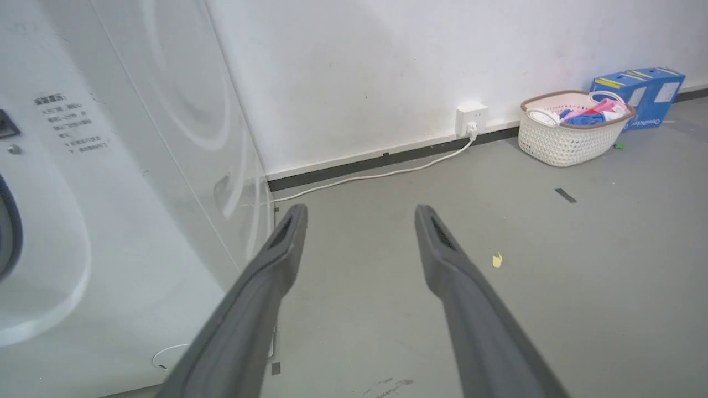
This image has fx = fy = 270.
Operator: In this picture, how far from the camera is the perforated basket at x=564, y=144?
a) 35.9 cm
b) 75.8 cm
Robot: b
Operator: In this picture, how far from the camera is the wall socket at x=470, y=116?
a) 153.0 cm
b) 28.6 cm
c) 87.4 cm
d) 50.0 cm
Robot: c
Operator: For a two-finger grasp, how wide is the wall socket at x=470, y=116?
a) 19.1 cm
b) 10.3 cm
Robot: b
